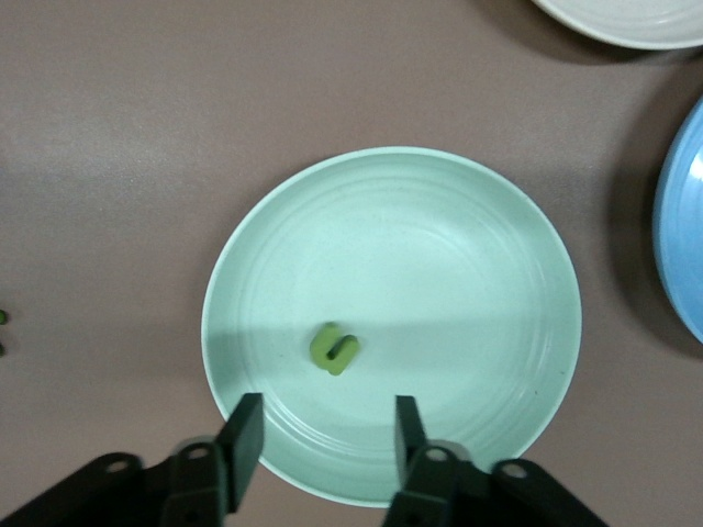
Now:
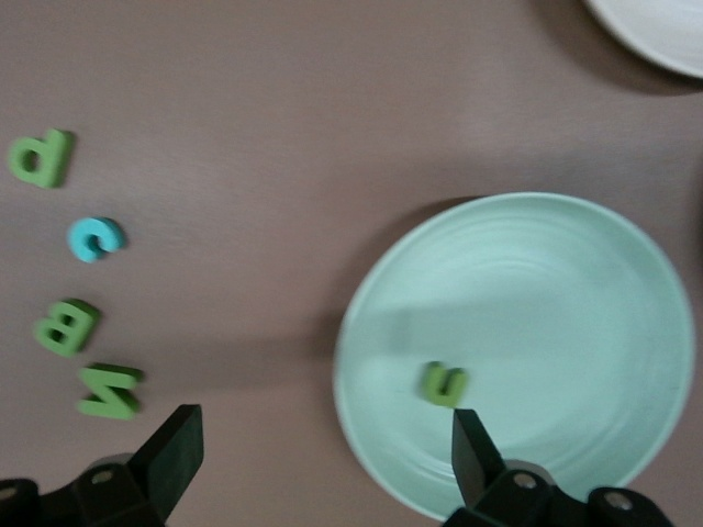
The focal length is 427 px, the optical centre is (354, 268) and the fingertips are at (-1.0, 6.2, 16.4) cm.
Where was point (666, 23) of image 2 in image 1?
out of view
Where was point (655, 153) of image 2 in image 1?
[565, 125]
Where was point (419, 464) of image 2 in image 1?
[300, 436]
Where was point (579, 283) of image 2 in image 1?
[475, 255]
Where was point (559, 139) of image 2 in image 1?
[468, 104]
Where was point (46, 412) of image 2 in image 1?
out of view
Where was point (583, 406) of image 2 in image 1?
[476, 387]
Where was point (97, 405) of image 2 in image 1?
out of view
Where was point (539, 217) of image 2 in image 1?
[433, 180]
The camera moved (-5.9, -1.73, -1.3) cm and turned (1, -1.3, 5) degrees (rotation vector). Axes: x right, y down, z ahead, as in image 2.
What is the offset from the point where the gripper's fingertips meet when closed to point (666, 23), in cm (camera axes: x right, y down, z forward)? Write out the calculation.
Match in image 1: out of view, so can't triangulate
Depth ~ 21.9 cm
Right of the camera ~ 16.1 cm
Down from the camera ~ -12.7 cm
Offset = (right, down, depth) - fingertips = (16.1, -12.7, 21.9) - (-1.0, 6.2, 16.4) = (17.1, -18.9, 5.5) cm
Between the fingers? no
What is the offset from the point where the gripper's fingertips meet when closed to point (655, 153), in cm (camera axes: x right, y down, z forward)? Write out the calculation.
Match in image 1: (565, 125)
Lens distortion: small
With the camera's turn undone = (565, 125) rotated by (-1, 1.3, -5) degrees = (563, 113)
Shift in x = 563 - 655 = -92 px
Pixels from centre = 563 - 354 = 209 px
Depth = (focal length * move right - pixels from centre * move ahead) / shift = (427 * (-5.9) - 209 * (-1.3)) / (-92) = (-2519.3 - (-271.7)) / (-92) = -2247.6 / (-92) = 24.4 cm
Right of the camera ~ 17.3 cm
Down from the camera ~ -6.7 cm
Offset = (right, down, depth) - fingertips = (17.3, -6.7, 24.4) - (-1.0, 6.2, 16.4) = (18.3, -12.9, 8.0) cm
Between the fingers? no
